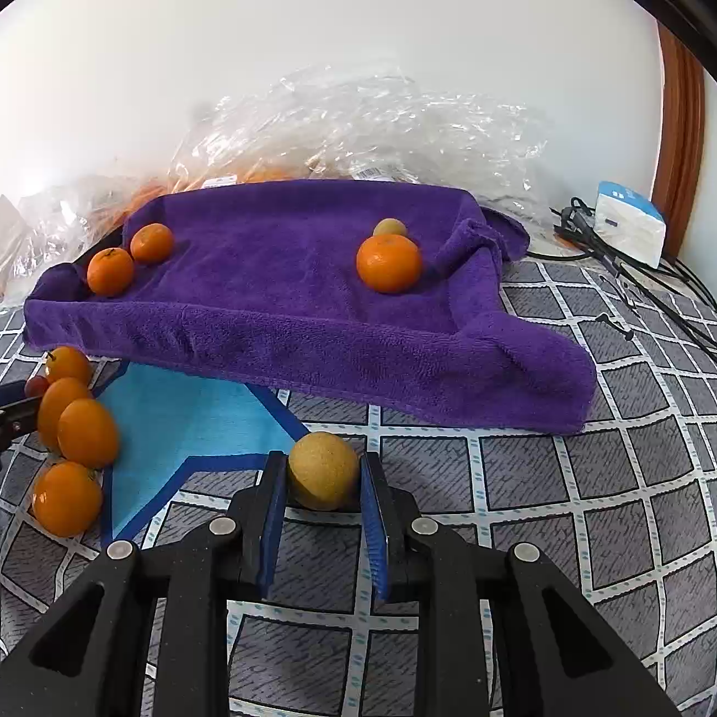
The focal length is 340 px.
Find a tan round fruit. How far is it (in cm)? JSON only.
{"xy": [324, 466], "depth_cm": 10.8}
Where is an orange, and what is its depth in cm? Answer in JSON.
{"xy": [388, 260], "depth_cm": 18.3}
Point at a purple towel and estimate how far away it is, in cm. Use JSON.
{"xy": [260, 294], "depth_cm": 20.8}
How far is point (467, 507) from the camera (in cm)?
11.3
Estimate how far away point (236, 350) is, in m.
0.154
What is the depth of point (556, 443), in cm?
12.3
